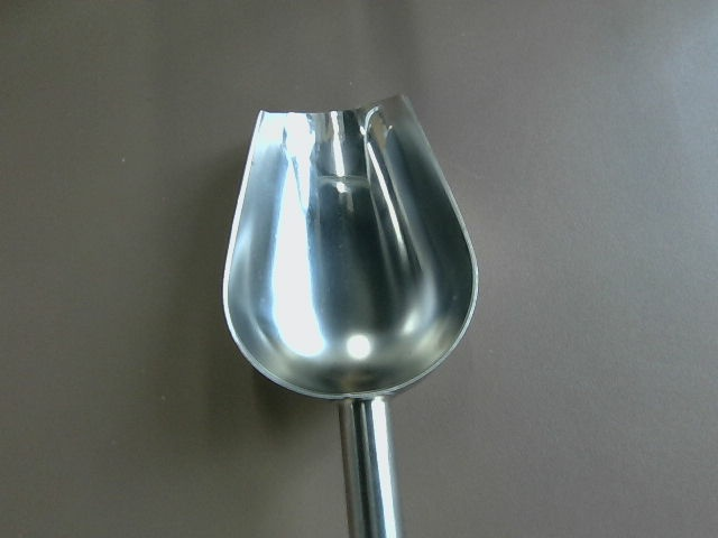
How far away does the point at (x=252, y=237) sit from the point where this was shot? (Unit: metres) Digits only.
0.213
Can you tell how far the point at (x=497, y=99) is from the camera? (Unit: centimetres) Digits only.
25.7
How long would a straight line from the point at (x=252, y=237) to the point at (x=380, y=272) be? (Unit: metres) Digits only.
0.055
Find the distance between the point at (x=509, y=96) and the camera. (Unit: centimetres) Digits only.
25.7
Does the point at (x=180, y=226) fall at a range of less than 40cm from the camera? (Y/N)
Y
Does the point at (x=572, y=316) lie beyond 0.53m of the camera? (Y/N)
N
